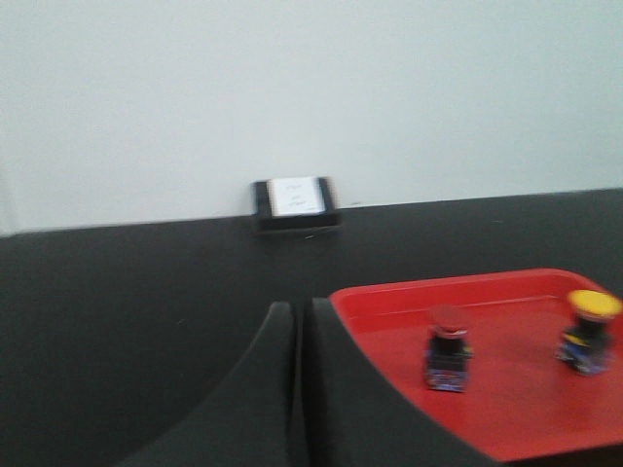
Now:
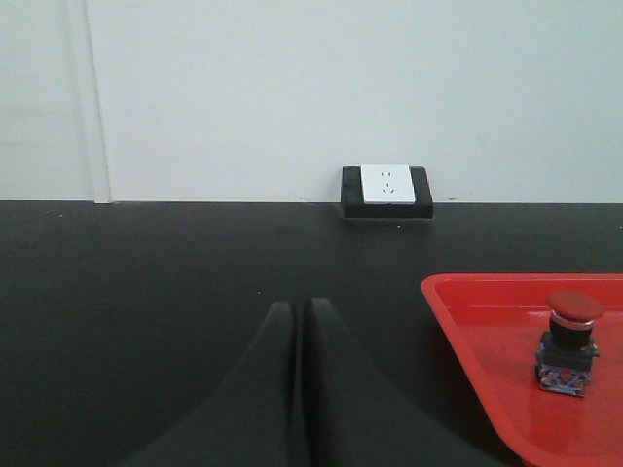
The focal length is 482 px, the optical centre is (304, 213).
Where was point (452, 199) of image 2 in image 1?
[357, 204]
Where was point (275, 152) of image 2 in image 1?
[187, 171]
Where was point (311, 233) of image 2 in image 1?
[227, 251]
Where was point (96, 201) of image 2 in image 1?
[2, 232]
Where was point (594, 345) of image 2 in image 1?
[468, 349]
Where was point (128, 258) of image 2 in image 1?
[42, 297]
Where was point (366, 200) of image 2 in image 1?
[277, 214]
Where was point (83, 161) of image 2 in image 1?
out of view
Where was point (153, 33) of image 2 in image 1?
[47, 59]
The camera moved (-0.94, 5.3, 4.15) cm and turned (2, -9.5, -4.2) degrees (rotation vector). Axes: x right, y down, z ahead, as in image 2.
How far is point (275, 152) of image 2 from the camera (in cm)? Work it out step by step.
Match in image 1: (187, 171)
Lens distortion: small
Corrected for the turn = (187, 171) rotated by (-2, 9.5, 4.2) degrees = (272, 183)
Shift in y = 183 - 152 = 31 px
Pixels from centre = 183 - 213 = -30 px
Depth = (focal length · move down - pixels from centre · move ahead) / shift = (482 · 5.3 - (-30) · 4.15) / 31 = (2554.6 - (-124.5)) / 31 = 2679.1 / 31 = 86.4 cm
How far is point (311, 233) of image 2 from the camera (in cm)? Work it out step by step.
Match in image 1: (227, 251)
Lens distortion: small
Corrected for the turn = (227, 251) rotated by (-2, 9.5, 4.2) degrees = (304, 265)
Shift in y = 265 - 233 = 32 px
Pixels from centre = 265 - 213 = 52 px
Depth = (focal length · move down - pixels from centre · move ahead) / shift = (482 · 5.3 - 52 · 4.15) / 32 = (2554.6 - 215.8) / 32 = 2338.8 / 32 = 73.1 cm
